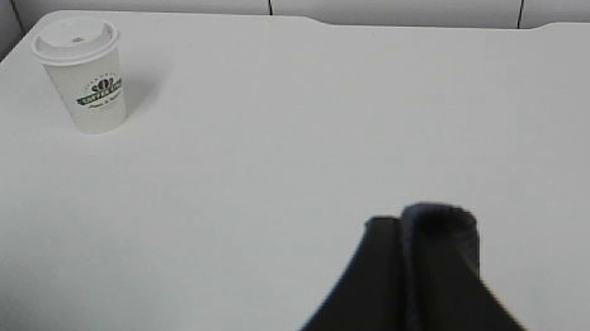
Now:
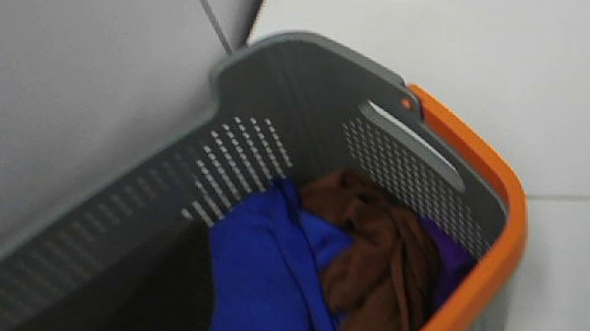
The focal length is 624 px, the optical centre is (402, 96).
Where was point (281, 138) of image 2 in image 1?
out of view
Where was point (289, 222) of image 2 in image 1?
out of view
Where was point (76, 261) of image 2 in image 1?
out of view
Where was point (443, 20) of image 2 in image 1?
[126, 165]
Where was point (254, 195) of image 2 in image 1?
out of view
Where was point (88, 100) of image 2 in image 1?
out of view
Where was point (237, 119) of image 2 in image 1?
out of view
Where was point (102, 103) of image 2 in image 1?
out of view
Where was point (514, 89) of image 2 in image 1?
[172, 244]
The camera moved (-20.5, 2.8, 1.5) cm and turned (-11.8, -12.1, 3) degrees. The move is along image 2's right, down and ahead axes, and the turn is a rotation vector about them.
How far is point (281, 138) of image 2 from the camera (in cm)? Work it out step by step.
In image 1: out of view, so can't triangulate
Depth by eye ~ 54.1 cm
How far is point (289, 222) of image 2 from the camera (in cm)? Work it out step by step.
In image 1: out of view, so can't triangulate
Depth by eye ~ 50.9 cm
